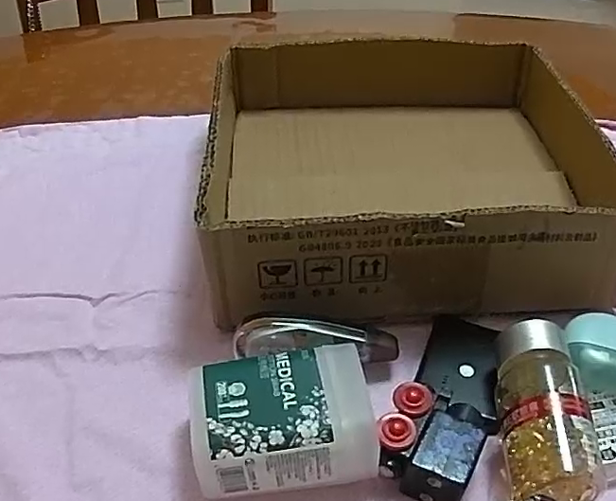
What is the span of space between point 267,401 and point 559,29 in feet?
2.15

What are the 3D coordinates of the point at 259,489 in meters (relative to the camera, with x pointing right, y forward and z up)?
(-0.022, 0.301, -0.106)

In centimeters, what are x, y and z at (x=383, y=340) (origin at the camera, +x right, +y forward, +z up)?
(4.0, 36.6, -4.7)

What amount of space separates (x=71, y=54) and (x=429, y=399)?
0.57 metres

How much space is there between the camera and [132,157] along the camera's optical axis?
53.9 cm

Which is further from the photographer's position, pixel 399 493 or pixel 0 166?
pixel 0 166

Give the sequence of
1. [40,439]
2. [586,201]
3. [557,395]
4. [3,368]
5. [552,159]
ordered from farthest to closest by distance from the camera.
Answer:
[552,159]
[586,201]
[3,368]
[40,439]
[557,395]

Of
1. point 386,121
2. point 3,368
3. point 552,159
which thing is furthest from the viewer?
point 386,121

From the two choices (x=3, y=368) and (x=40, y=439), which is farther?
(x=3, y=368)

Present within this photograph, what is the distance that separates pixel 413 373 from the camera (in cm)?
37.5

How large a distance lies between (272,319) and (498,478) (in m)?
0.14

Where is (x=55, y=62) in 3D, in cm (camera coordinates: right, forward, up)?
(-26.4, 69.9, 20.6)

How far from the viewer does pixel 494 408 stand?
1.134 feet

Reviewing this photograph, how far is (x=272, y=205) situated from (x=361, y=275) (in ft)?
0.36

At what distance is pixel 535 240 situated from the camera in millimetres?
364

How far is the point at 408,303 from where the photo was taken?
0.39 metres

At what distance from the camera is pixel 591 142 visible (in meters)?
0.44

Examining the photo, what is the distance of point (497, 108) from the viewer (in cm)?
57.9

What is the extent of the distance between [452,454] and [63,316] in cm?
24.2

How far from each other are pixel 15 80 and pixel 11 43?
116 millimetres

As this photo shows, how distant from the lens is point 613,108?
625 mm

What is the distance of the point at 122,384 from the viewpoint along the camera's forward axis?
367 mm

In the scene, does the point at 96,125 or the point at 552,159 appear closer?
the point at 552,159
